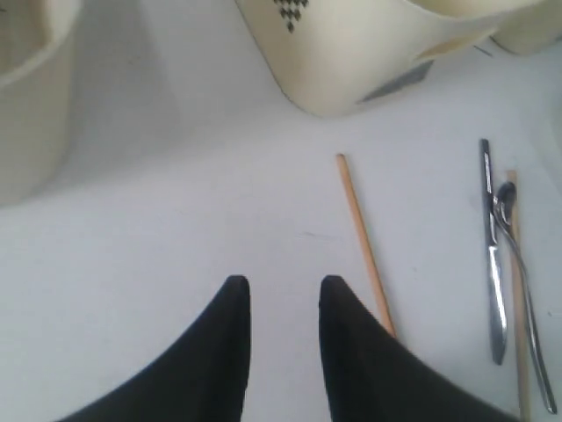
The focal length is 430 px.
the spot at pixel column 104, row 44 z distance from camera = 12.8 in
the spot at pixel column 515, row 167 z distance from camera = 17.0 in
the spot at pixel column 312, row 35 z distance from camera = 11.5 in
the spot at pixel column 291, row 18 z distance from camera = 12.0 in
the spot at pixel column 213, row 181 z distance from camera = 12.4 in
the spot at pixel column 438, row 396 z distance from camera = 2.6 in
